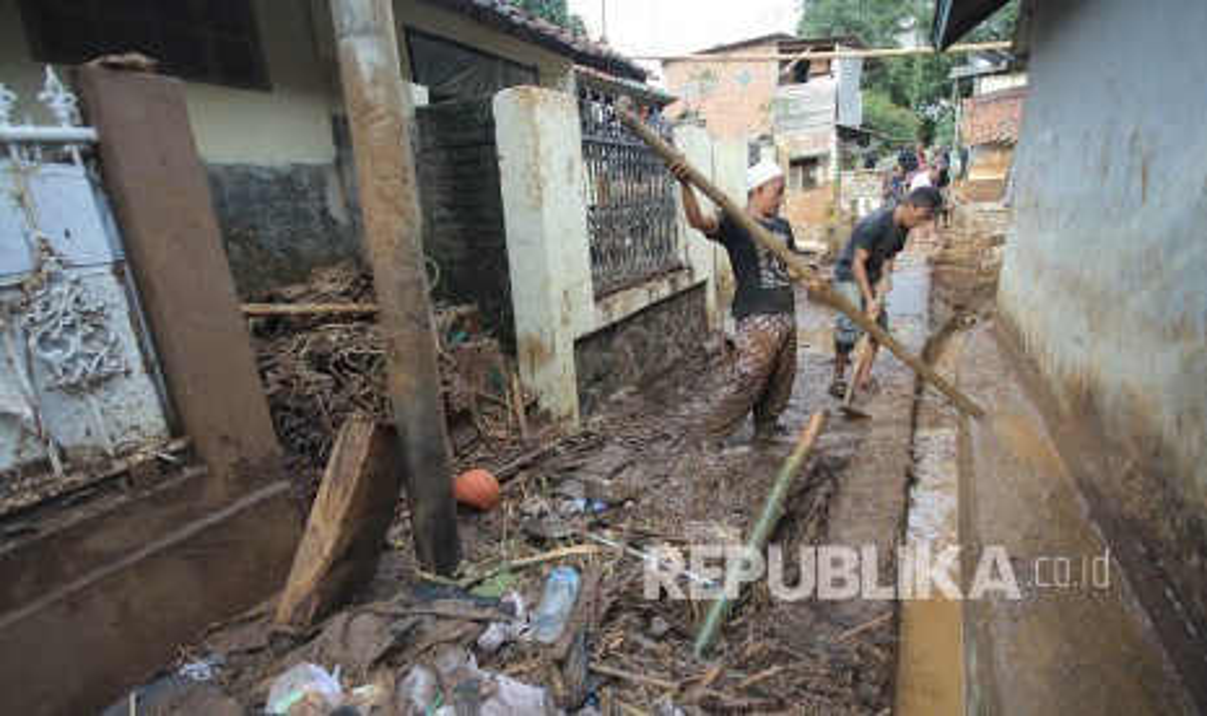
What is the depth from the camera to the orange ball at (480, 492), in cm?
370.9
